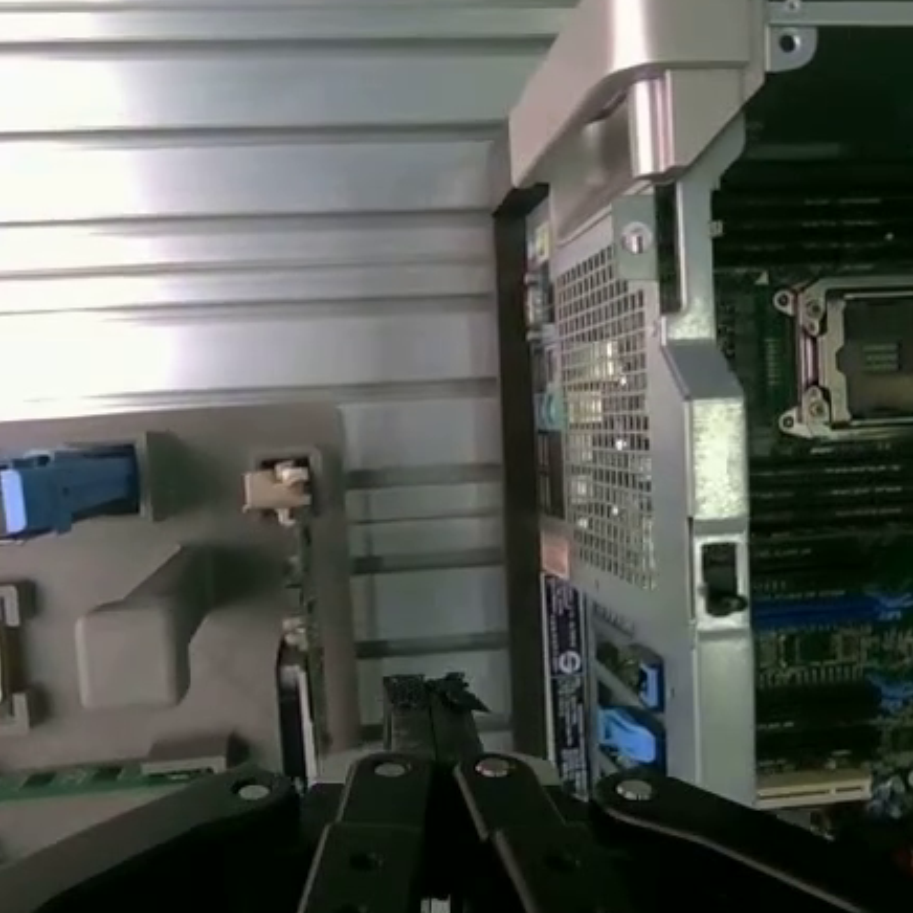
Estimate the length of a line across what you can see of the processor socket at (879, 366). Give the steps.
True span ≈ 7.4 cm
Edge pixels: (876, 278), (882, 437)
Apparent span = sqrt((882 - 876)^2 + (437 - 278)^2) = 159 px
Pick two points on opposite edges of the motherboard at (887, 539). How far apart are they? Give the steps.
True span ≈ 30.4 cm
Edge pixels: (887, 164), (887, 815)
Apparent span = 815 - 164 = 651 px
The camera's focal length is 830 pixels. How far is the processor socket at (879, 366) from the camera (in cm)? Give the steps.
Distance = focal length * true span / apparent span = 830 * 7.4 / 159 = 38.6 cm
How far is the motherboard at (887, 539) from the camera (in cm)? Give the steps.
Distance = focal length * true span / apparent span = 830 * 30.4 / 651 = 38.8 cm
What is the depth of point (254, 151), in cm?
37.6
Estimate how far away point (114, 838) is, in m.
0.089
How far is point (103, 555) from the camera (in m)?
0.367
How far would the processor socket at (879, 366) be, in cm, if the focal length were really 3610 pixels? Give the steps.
Distance = focal length * true span / apparent span = 3610 * 7.4 / 159 = 168.0 cm
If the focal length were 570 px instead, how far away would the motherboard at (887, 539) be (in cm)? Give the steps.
Distance = focal length * true span / apparent span = 570 * 30.4 / 651 = 26.6 cm
